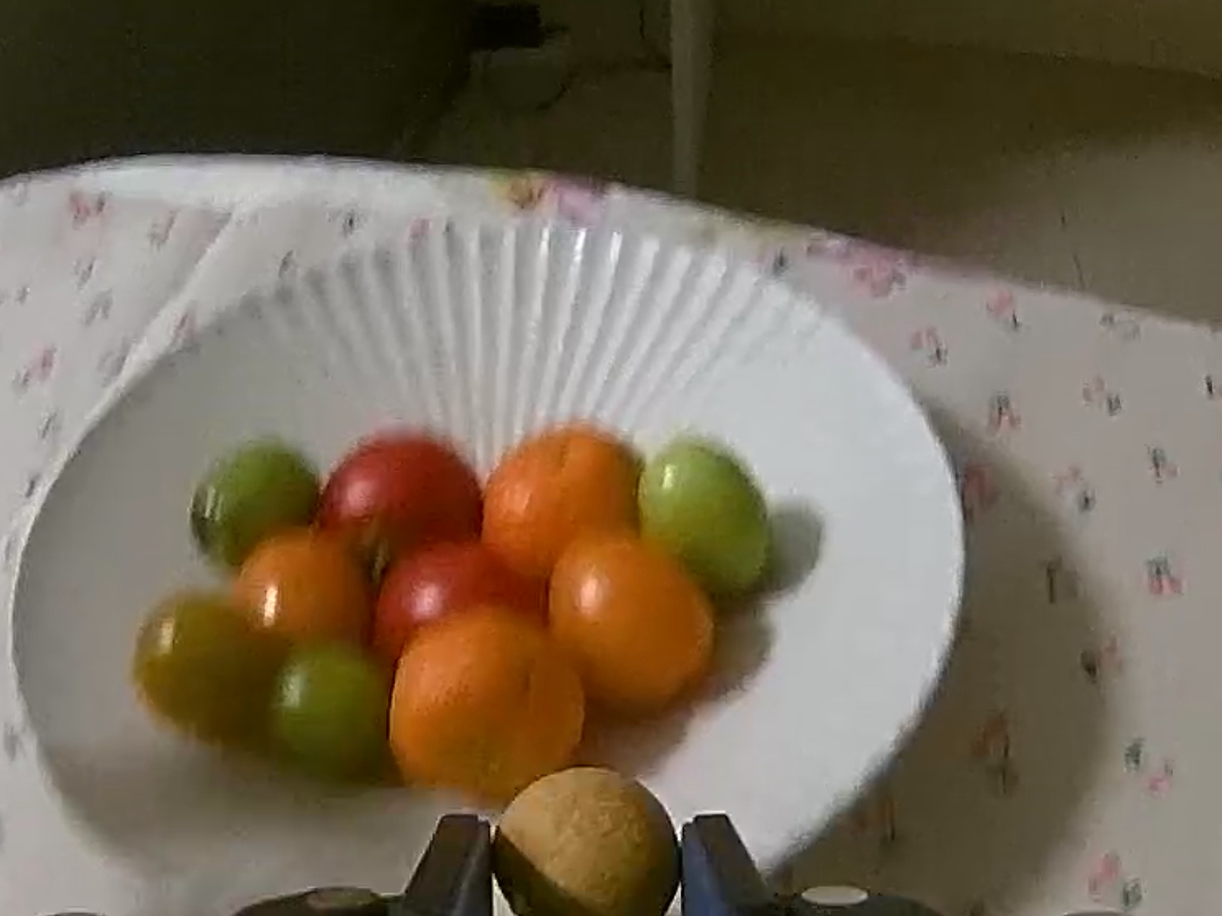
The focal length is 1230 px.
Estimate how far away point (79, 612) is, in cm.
26.1
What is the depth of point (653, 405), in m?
0.312
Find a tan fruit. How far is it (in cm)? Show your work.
Pixel: (579, 844)
Opposite edges: (512, 905), (664, 814)
Size in pixels = sqrt((664 - 512)^2 + (905 - 814)^2) = 177 px
Real size ≈ 2.0 cm
Distance = focal length * real size / size in pixels = 1230 * 2.0 / 177 = 13.9 cm
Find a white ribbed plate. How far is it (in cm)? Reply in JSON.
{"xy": [471, 333], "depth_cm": 32.7}
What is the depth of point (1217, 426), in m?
0.325
